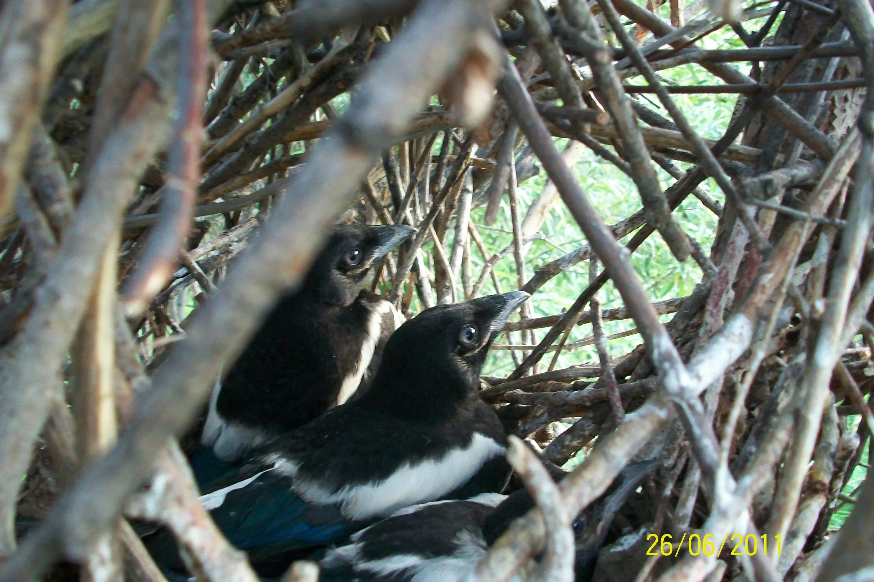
range to the magpie fledgling at (378, 443): 19.6 inches
